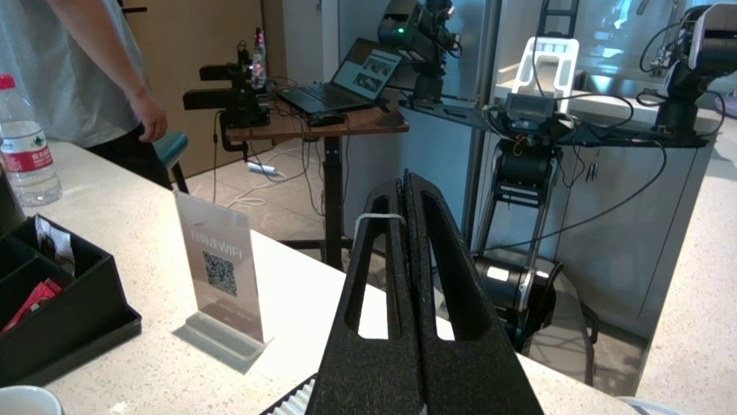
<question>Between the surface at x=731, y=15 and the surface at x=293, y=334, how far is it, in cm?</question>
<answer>96.7 centimetres</answer>
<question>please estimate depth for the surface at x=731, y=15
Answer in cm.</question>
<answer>85.8 centimetres</answer>
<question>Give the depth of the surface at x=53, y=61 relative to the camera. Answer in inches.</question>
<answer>39.9 inches</answer>
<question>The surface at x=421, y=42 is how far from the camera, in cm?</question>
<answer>117.9 centimetres</answer>
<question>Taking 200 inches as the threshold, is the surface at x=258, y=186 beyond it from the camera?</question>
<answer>No</answer>
